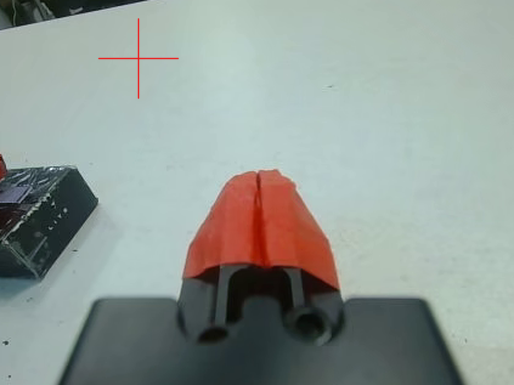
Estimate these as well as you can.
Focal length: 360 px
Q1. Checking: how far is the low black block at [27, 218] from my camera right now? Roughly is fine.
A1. 16 centimeters

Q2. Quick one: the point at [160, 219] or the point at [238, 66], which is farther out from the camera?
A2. the point at [238, 66]

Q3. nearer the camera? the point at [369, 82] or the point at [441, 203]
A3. the point at [441, 203]

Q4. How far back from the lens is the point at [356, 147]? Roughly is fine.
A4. 19 centimeters

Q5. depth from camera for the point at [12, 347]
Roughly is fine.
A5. 14 centimeters

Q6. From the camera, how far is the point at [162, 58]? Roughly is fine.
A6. 38 centimeters

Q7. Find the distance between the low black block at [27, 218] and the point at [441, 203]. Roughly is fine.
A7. 18 centimeters

